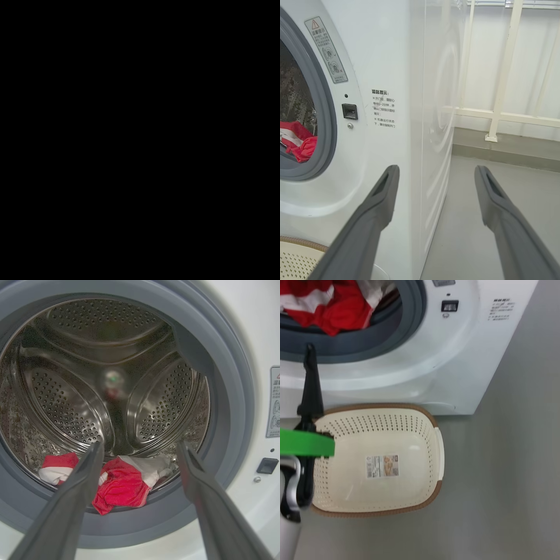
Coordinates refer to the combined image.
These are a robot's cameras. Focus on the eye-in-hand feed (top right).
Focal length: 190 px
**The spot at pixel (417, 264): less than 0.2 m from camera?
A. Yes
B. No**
B.

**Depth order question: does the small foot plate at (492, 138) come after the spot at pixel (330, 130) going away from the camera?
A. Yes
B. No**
A.

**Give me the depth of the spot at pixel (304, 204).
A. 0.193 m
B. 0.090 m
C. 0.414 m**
C.

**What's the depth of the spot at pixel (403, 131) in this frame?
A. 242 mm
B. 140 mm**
A.

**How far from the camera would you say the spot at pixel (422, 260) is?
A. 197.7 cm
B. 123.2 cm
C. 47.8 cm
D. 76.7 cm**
C.

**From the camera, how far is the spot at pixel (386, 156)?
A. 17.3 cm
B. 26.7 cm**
B.

